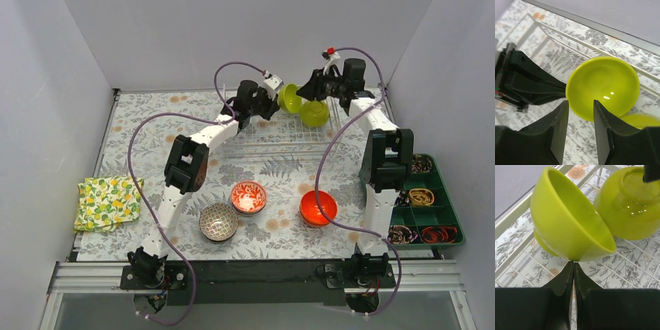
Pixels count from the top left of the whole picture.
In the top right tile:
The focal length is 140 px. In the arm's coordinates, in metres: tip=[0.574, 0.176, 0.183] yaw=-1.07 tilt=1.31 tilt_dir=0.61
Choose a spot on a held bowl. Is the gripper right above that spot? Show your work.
Held bowl: at (602, 88)
Spot straight below the gripper: (609, 124)
Error right in the picture ≈ 0.006 m (as if seen from straight overhead; perspective puts the point's pixel left of the landing spot)
Error up in the picture ≈ 0.050 m
Picture right, in the arm's axes = (cos(yaw), sin(yaw)) = (cos(-1.07), sin(-1.07)) = (0.480, -0.877)
Picture up, in the arm's axes = (-sin(yaw), cos(yaw)) = (0.877, 0.480)
Move = error right · picture right + error up · picture up = 0.006 · (0.480, -0.877) + 0.050 · (0.877, 0.480) = (0.047, 0.019) m
Goal = tip + move = (0.574, 0.176) + (0.047, 0.019) = (0.621, 0.195) m
Distance to move = √(0.047² + 0.019²) = 0.051 m
Lined up (within 0.02 m)? 0.051 ≥ 0.02, so no
